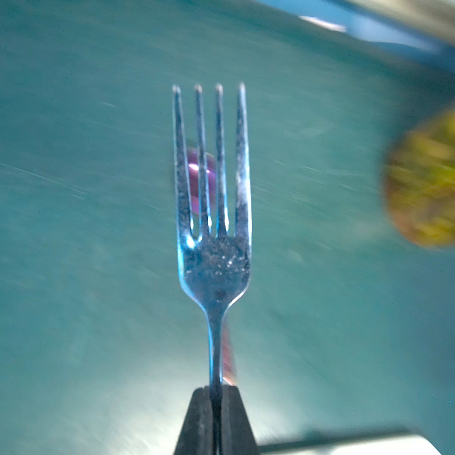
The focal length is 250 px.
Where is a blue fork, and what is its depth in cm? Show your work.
Location: (204, 277)
Endpoints: (178, 270), (249, 267)
Span in pixels = sqrt((249 - 178)^2 + (270 - 267)^2) = 71 px
Actual span ≈ 2.4 cm
Depth = focal length * actual span / span in pixels = 250 * 2.4 / 71 = 8.5 cm
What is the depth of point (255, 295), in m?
0.267
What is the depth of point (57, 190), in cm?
22.5
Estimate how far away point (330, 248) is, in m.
0.295
